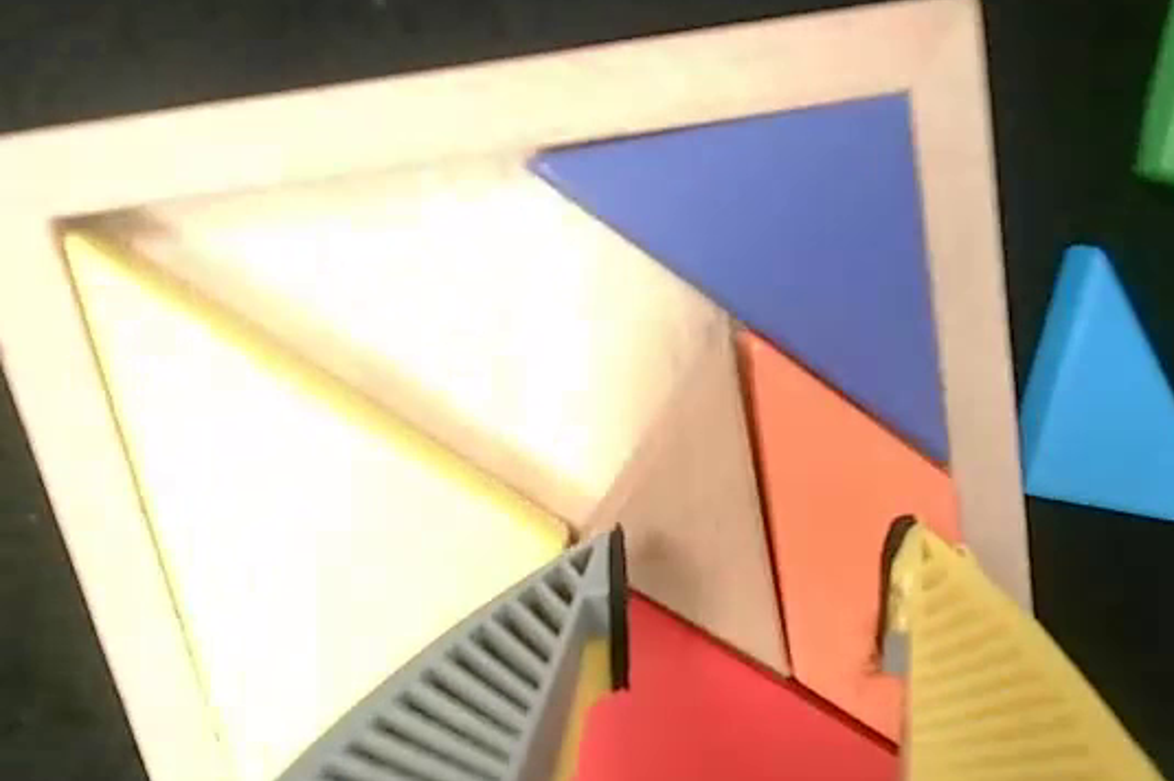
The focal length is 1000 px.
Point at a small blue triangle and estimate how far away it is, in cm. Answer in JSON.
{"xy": [1098, 404], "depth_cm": 14.0}
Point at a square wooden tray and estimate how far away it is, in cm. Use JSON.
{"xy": [977, 295], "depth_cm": 13.6}
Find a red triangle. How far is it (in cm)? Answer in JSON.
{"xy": [703, 757], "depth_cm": 14.4}
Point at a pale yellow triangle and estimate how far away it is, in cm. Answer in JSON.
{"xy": [288, 536], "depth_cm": 13.1}
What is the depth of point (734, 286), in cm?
13.2
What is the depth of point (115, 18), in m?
0.121
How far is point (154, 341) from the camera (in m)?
0.124
